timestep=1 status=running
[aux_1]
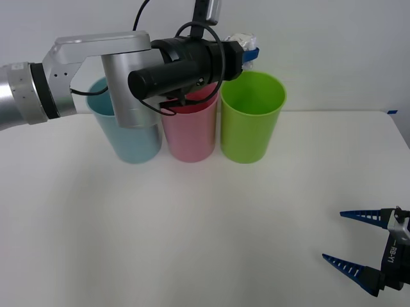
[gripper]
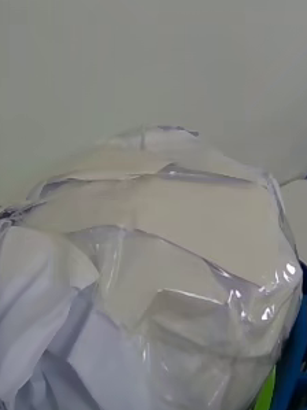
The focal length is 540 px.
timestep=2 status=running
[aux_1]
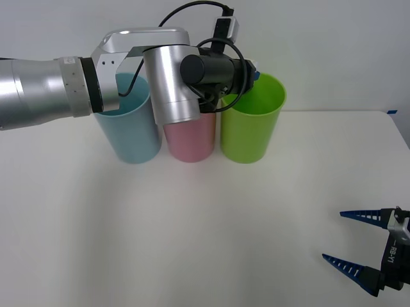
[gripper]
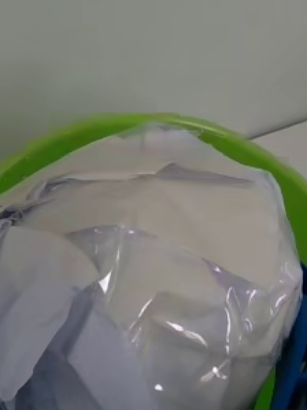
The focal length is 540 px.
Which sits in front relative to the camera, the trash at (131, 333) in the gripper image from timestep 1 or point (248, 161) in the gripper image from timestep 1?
trash at (131, 333) in the gripper image from timestep 1
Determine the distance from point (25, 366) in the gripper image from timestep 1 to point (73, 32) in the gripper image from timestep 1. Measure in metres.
0.231
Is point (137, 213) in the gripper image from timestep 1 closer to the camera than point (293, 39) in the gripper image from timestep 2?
Yes
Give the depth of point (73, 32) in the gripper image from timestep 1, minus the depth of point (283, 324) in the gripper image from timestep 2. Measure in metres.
0.179
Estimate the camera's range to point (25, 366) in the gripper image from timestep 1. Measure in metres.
0.092
